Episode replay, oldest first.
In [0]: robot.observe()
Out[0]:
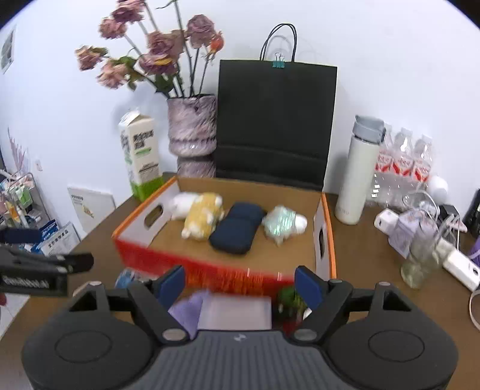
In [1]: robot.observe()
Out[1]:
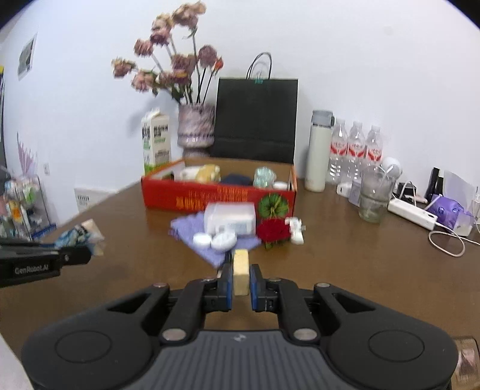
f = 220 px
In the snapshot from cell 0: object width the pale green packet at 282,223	2.7 inches.
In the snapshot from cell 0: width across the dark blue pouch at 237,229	2.6 inches.
